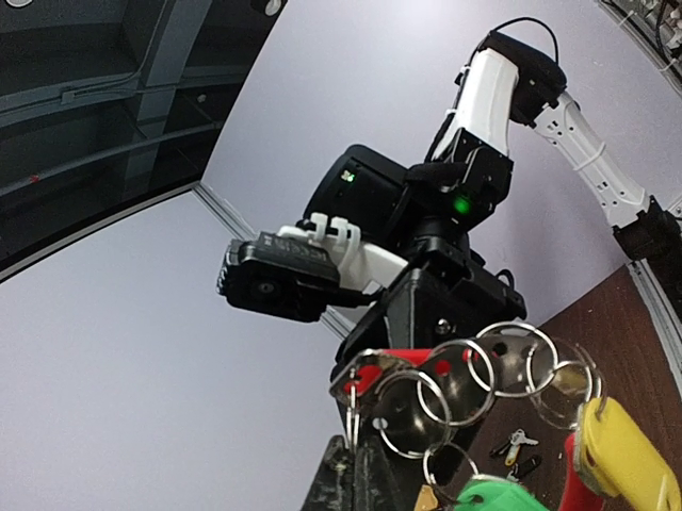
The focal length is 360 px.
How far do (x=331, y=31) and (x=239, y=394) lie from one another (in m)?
0.84

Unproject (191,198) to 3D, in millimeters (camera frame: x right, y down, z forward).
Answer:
(-506, -213, 1046)

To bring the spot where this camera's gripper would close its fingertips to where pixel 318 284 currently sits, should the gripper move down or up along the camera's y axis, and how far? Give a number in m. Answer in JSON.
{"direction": "up", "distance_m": 0.044}

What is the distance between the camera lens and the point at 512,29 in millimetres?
530

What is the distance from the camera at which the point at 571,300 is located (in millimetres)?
679

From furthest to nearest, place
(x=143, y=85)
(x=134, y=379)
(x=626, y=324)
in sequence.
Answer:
(x=143, y=85) → (x=134, y=379) → (x=626, y=324)

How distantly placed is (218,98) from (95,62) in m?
1.35

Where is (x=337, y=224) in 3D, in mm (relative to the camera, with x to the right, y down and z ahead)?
(-7, -21, 177)

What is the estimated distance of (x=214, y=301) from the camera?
2.879ft

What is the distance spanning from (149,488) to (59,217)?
116.35 inches

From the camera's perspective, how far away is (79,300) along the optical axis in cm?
65.8

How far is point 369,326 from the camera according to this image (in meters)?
0.18

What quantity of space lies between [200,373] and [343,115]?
0.67 meters

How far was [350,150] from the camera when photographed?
252mm

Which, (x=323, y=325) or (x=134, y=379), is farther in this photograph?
(x=323, y=325)

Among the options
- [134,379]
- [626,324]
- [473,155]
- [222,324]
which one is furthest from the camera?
[222,324]

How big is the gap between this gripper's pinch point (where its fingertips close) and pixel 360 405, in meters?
0.01

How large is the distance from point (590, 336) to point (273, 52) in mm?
921

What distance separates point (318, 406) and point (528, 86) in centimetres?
80.4

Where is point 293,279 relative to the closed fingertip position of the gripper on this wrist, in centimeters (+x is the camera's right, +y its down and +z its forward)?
(-2.7, -4.6, 6.5)

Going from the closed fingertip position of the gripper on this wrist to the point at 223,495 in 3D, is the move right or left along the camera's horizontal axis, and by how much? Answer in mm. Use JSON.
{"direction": "left", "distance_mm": 259}

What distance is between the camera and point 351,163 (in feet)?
0.78

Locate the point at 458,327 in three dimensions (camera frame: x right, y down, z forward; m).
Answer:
(0.047, 0.027, 0.151)

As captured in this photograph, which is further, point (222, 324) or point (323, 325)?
point (323, 325)

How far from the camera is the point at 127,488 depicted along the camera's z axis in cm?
49.5

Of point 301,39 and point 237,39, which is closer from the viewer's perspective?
point 301,39

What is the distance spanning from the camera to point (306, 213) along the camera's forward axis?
0.789 ft
